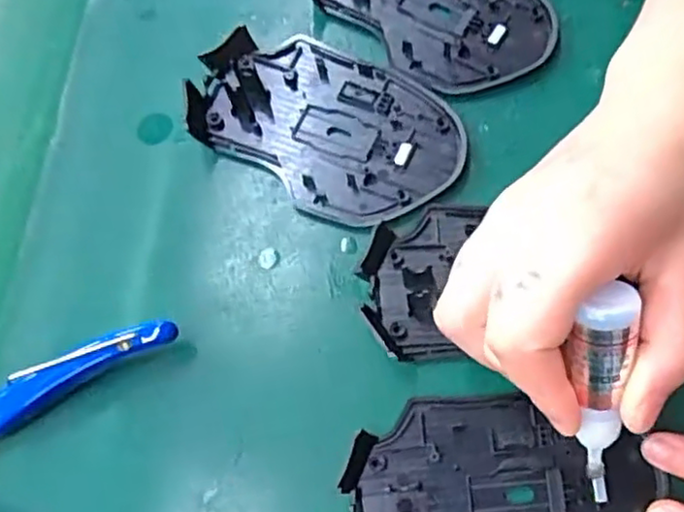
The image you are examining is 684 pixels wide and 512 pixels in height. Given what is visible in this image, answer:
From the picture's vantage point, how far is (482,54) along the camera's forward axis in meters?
0.310

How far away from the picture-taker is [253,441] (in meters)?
0.261

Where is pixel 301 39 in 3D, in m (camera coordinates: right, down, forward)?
(-0.015, -0.095, 0.325)

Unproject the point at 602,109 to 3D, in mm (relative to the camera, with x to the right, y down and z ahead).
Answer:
(98, -54, 246)

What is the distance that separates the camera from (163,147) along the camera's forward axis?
31.7 centimetres

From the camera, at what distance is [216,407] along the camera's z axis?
26.8 centimetres

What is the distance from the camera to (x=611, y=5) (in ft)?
1.036

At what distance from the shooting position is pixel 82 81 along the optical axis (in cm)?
33.6

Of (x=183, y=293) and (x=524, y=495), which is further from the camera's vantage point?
(x=183, y=293)

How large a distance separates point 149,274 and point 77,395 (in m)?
0.055

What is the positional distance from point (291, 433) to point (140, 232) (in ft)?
0.360

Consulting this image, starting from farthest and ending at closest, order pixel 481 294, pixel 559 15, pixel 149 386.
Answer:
pixel 559 15 > pixel 149 386 > pixel 481 294

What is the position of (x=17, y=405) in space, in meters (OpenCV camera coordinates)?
(-0.117, 0.057, 0.269)

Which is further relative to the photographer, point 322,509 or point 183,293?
point 183,293

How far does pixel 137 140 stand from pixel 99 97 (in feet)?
0.097

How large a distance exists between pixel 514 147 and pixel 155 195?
15.5 centimetres

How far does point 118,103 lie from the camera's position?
0.329 meters

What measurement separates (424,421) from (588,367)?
0.252ft

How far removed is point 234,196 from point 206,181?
1.5 centimetres

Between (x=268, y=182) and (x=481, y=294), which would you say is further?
(x=268, y=182)

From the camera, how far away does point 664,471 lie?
224 mm

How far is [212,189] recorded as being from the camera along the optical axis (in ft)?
1.005

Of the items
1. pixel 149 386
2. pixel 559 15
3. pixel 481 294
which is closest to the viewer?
pixel 481 294
